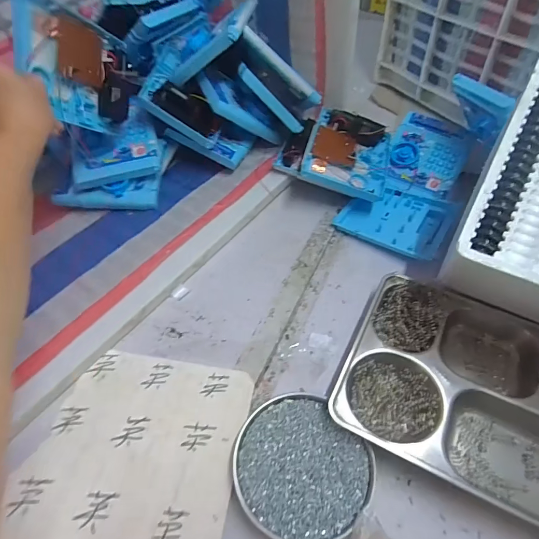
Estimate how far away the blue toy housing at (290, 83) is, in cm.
60.2
